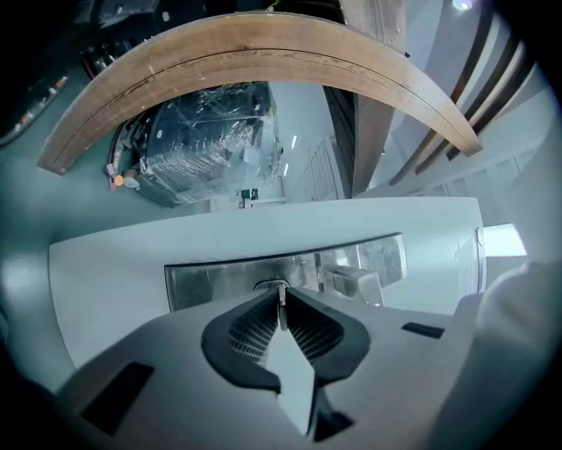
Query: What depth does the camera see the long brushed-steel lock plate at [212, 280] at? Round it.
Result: Estimated at 13 centimetres.
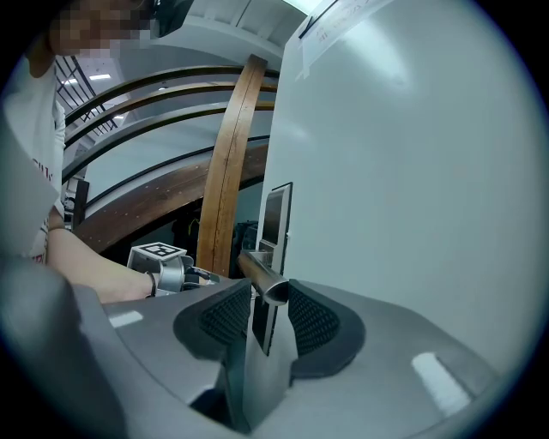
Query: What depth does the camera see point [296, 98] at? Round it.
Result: Estimated at 24 centimetres.
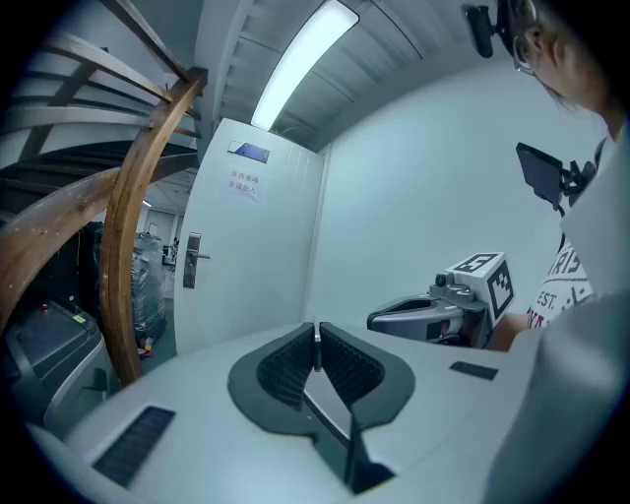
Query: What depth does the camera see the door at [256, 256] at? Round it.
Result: Estimated at 99 centimetres.
